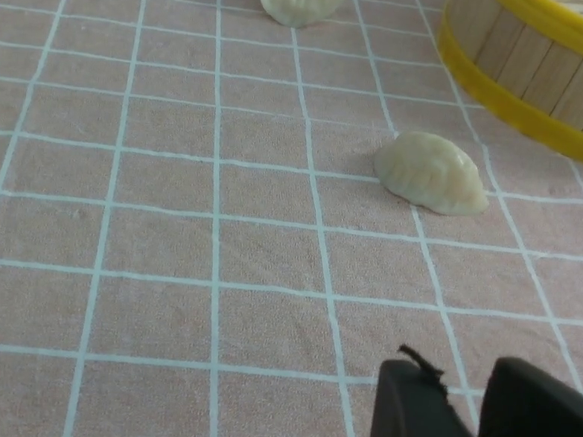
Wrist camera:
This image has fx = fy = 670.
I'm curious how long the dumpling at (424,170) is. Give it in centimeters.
approximately 5.6 cm
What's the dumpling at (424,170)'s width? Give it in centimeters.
approximately 3.5 cm
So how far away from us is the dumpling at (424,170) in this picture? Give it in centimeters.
approximately 32.2 cm
